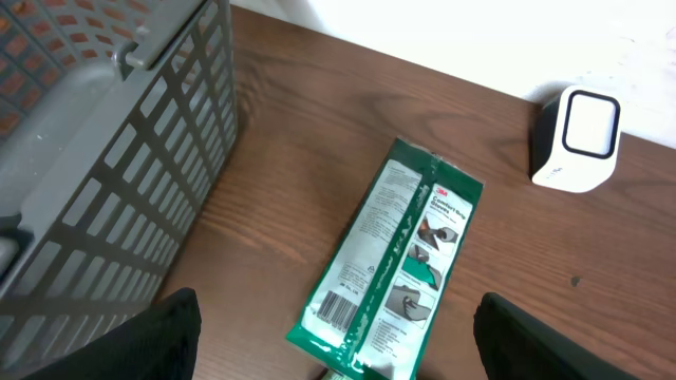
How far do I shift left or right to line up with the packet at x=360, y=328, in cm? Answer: Right 2.2 centimetres.
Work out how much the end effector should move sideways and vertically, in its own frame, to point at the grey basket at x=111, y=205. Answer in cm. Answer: Left 14.0 centimetres, then down 2.8 centimetres.
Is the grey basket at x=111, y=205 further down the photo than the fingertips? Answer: No.
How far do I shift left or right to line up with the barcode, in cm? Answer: Left 0.4 centimetres.
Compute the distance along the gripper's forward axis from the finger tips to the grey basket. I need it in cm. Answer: 11.3 centimetres.
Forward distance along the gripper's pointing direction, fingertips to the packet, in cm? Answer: 19.0 centimetres.
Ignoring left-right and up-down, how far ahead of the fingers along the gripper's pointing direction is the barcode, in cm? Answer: 20.1 centimetres.
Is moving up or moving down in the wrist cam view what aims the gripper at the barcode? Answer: Down.
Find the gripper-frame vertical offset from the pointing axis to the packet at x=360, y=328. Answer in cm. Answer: Down 21.9 centimetres.
